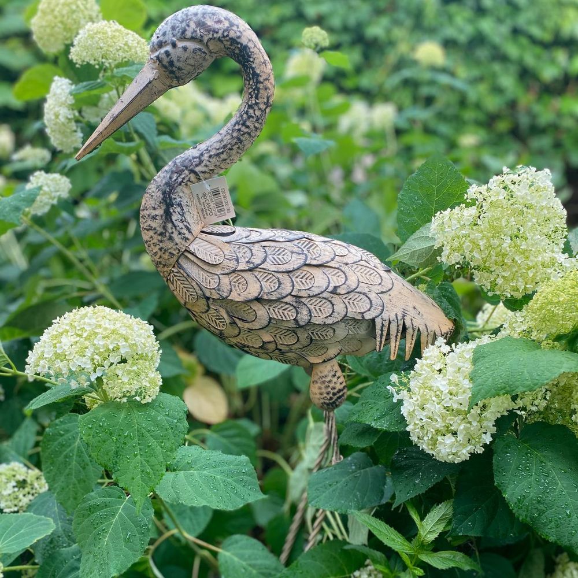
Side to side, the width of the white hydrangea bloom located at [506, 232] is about 15 centimetres.
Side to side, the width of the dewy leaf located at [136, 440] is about 10 centimetres.
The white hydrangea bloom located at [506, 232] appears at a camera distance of 102 centimetres.
